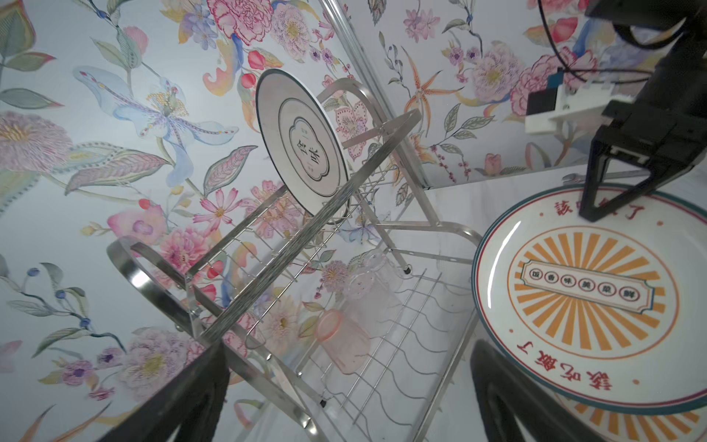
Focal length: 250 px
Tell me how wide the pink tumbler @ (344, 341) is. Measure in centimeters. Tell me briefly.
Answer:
Side to side, the width of the pink tumbler @ (344, 341) is about 6.4 centimeters.
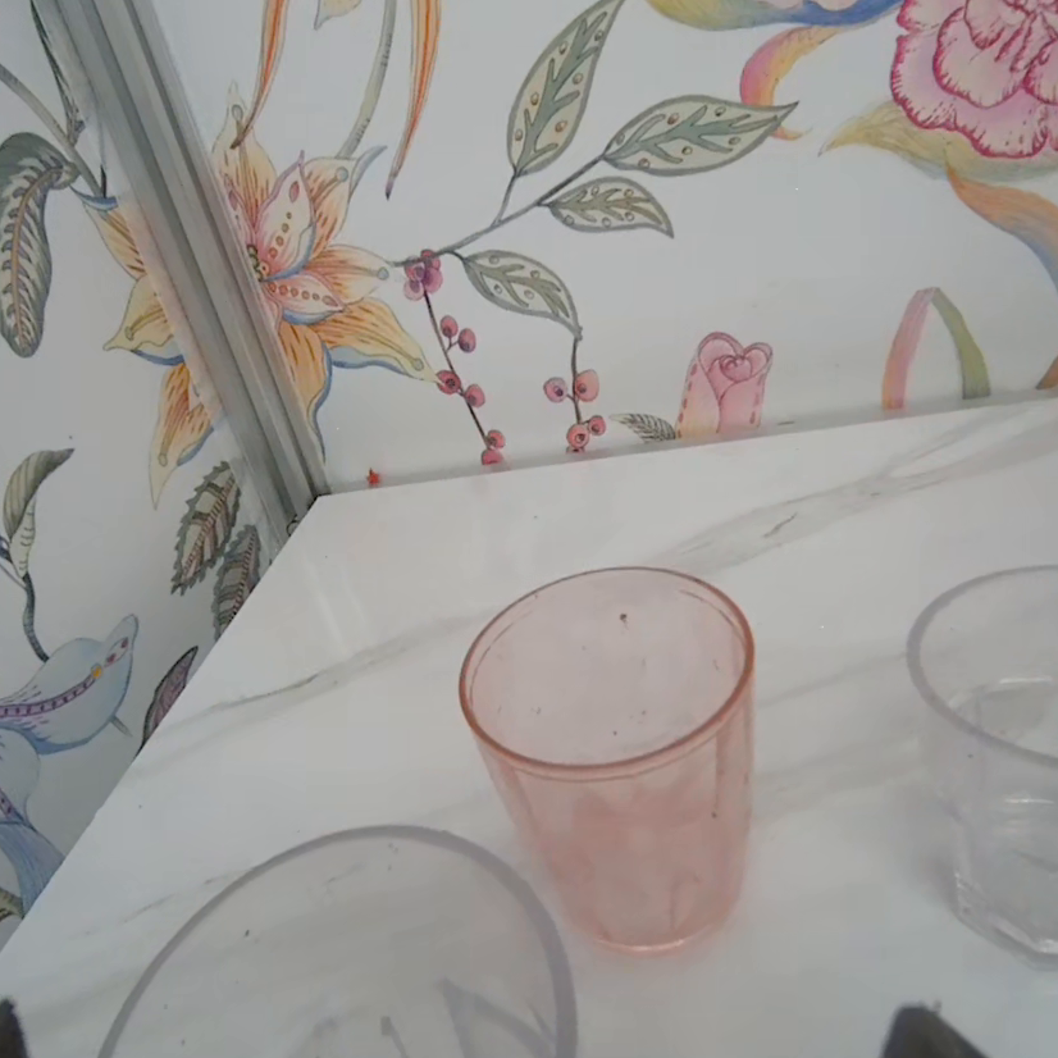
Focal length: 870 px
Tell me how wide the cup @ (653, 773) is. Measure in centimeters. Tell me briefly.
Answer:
Side to side, the width of the cup @ (653, 773) is about 6.3 centimeters.
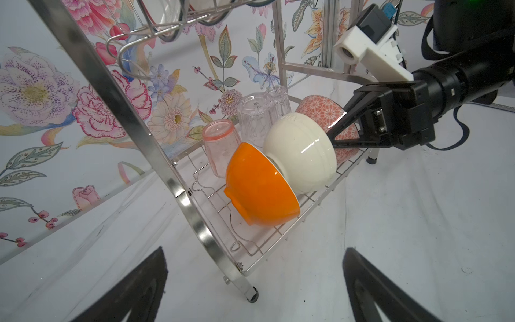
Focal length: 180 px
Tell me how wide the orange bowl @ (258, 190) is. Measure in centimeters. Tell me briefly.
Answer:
Side to side, the width of the orange bowl @ (258, 190) is about 9.9 centimeters.
